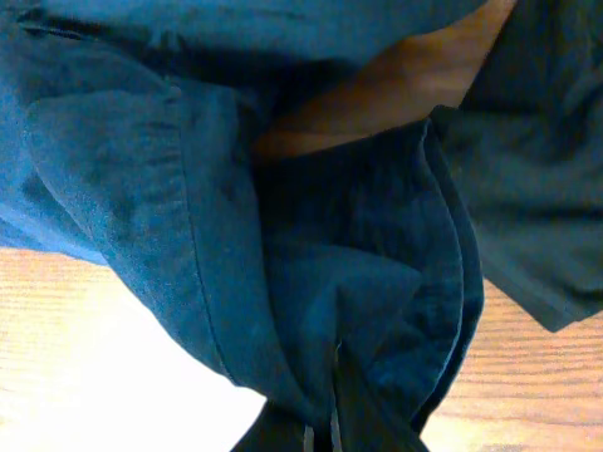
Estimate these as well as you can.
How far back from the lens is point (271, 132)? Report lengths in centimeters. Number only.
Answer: 25.9
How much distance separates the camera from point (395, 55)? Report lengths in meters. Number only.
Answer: 0.244
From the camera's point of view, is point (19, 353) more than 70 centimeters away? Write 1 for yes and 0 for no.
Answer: 0
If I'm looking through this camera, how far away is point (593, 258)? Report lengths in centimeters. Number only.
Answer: 22.8
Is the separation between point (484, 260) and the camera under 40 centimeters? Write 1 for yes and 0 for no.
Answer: 1
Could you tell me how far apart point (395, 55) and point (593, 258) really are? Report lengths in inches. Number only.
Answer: 6.6
